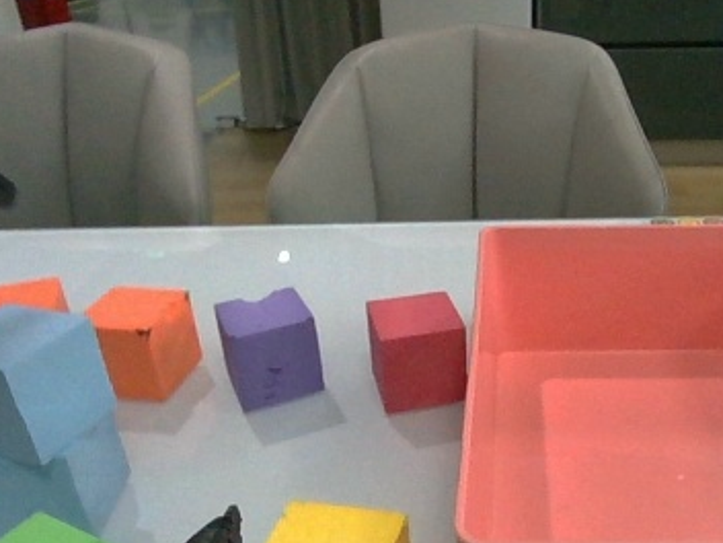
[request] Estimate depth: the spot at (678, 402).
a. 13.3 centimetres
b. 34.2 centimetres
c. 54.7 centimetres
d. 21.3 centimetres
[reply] c.
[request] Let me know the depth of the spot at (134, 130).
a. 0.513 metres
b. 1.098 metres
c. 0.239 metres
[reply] b.
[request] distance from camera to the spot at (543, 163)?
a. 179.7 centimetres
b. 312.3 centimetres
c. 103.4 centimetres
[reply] c.
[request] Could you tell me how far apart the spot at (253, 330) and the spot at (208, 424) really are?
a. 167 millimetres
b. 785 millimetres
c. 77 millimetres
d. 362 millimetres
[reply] c.
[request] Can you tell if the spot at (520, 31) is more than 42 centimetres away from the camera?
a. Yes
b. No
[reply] a.
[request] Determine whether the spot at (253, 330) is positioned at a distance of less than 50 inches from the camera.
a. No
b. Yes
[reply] b.
